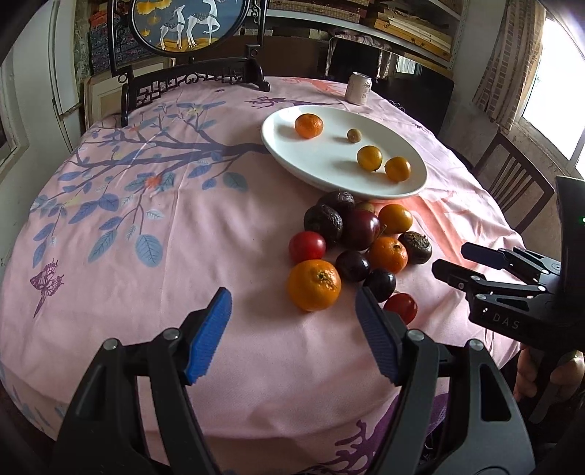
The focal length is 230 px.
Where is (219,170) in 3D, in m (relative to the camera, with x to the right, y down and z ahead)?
(-0.092, -0.077, 0.267)

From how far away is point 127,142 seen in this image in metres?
0.304

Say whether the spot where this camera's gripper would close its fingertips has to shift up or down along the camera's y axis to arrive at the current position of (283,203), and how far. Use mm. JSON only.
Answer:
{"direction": "up", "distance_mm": 66}

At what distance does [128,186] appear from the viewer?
0.764 feet

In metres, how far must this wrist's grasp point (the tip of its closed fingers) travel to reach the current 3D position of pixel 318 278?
0.030

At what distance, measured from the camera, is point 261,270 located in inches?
7.46

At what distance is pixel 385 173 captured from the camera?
304 millimetres

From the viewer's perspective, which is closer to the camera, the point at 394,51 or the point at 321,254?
the point at 321,254

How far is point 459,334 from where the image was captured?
15.3 cm

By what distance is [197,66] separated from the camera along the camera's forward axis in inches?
16.26

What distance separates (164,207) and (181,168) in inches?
2.82

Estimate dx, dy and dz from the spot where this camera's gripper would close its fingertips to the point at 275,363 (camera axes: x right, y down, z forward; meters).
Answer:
(-0.012, 0.058, 0.009)

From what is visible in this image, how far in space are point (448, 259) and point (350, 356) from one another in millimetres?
177

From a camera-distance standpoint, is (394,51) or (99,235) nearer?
(99,235)

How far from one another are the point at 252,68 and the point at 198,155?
405 mm

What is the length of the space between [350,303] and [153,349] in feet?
0.508

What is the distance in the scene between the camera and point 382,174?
301 mm

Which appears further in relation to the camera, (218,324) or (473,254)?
(473,254)

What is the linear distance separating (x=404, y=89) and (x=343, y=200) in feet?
4.598

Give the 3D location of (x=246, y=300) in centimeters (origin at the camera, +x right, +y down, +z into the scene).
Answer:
(-3.7, 5.4, 17.0)

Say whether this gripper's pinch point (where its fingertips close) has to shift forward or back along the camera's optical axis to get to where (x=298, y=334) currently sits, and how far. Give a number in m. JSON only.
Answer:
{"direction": "forward", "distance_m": 0.026}

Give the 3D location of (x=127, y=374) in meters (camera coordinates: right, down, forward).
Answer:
(-0.061, 0.053, 0.053)

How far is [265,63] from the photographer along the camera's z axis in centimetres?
95.8

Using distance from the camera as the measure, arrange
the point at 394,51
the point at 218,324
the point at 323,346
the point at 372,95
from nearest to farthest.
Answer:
the point at 218,324
the point at 323,346
the point at 372,95
the point at 394,51

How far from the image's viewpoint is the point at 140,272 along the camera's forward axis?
16.6cm

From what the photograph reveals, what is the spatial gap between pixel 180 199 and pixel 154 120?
28.5 centimetres

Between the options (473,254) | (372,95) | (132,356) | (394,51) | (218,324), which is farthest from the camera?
(394,51)
